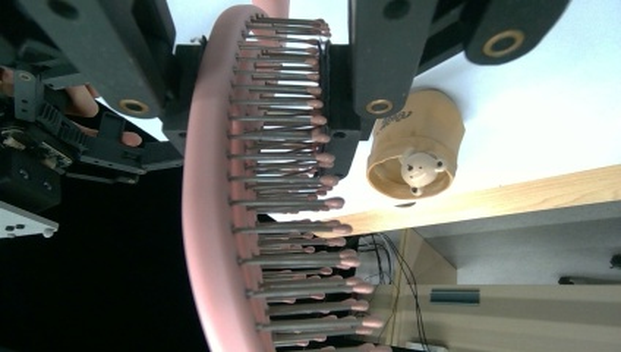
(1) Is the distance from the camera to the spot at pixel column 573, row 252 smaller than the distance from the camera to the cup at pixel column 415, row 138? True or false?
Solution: False.
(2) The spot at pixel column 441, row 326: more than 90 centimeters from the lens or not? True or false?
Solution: True.
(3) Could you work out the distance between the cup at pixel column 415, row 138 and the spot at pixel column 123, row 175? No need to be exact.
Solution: About 26 centimeters.
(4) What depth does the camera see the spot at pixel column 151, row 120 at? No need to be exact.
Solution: About 46 centimeters.
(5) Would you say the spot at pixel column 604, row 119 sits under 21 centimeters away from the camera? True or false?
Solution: False.
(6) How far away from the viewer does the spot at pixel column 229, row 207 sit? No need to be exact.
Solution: About 6 centimeters.
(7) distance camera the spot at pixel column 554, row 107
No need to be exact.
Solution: About 28 centimeters.
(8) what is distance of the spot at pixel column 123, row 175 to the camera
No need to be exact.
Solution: About 28 centimeters.
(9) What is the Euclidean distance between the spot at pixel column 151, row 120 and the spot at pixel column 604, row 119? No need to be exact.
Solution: About 52 centimeters.
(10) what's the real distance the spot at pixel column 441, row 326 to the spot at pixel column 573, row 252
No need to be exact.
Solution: About 77 centimeters.
